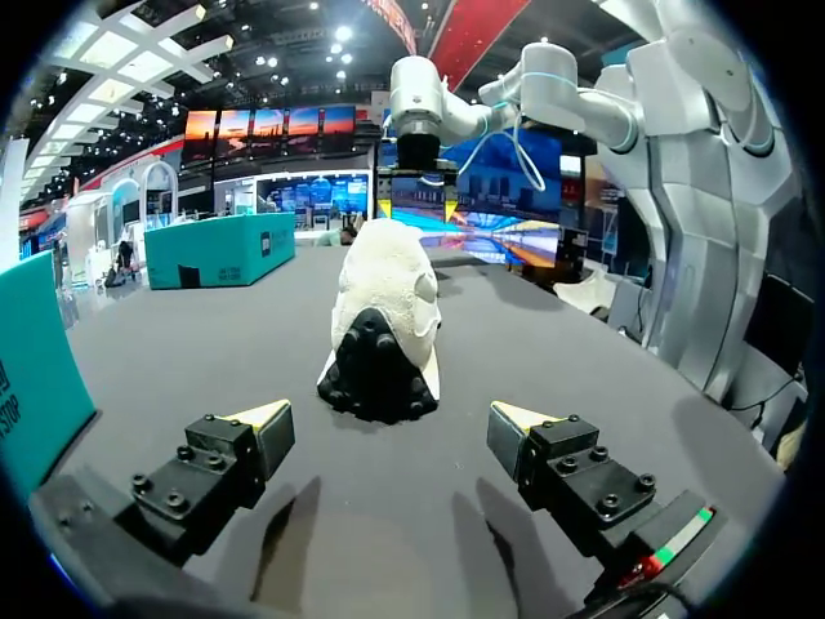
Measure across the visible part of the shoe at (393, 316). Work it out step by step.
Physical size ≈ 13.0 cm
Endpoints: (372, 418), (412, 227)
Size in pixels = √((412 - 372)² + (418 - 227)²) = 195 px
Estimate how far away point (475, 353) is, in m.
0.267
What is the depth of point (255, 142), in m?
4.384
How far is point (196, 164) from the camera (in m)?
4.114
